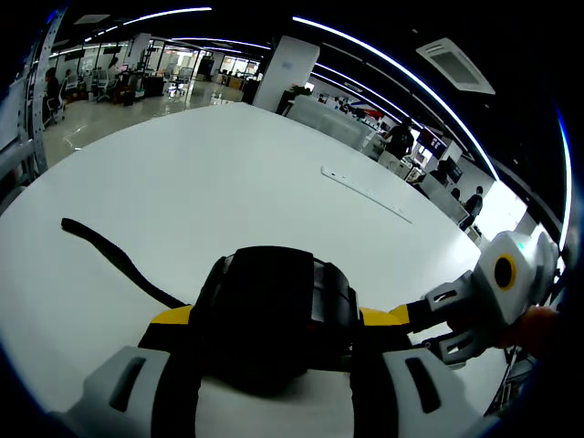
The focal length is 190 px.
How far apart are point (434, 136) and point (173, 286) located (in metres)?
4.099

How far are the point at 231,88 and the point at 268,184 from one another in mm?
6012

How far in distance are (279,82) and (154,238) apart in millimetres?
5289

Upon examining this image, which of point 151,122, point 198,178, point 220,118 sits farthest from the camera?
point 220,118

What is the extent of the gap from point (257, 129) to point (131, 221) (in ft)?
1.566

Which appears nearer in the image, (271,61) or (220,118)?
(220,118)

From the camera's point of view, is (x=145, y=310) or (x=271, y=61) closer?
(x=145, y=310)

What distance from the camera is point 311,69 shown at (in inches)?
148.17

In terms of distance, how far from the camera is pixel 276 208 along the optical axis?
0.256 metres

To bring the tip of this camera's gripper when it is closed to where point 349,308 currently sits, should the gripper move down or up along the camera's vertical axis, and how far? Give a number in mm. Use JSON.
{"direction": "up", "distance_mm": 18}

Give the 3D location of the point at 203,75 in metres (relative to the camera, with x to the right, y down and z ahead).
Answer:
(-2.533, -4.633, 4.337)

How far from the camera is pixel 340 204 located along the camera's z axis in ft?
1.122

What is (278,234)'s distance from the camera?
22.0 centimetres

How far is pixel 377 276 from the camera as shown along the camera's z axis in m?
0.228

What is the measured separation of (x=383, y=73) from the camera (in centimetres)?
338.4

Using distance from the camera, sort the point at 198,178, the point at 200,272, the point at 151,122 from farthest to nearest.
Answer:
1. the point at 151,122
2. the point at 198,178
3. the point at 200,272

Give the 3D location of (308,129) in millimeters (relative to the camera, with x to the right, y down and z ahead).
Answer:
(124, -459, 861)

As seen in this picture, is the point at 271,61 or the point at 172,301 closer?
the point at 172,301

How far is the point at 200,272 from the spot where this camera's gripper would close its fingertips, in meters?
0.082

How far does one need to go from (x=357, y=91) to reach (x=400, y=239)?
626.4cm

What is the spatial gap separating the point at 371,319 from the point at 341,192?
0.329m

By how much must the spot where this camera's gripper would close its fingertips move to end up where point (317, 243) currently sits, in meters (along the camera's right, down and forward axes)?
(0.038, -0.033, 0.118)

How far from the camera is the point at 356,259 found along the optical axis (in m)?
0.239

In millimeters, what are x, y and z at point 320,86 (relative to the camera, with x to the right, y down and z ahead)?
(1156, -4245, 4821)

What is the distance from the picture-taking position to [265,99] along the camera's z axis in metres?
4.275

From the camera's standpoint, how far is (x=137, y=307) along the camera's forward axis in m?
0.101

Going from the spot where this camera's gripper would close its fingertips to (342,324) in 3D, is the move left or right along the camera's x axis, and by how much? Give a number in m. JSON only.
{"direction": "right", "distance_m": 0.022}
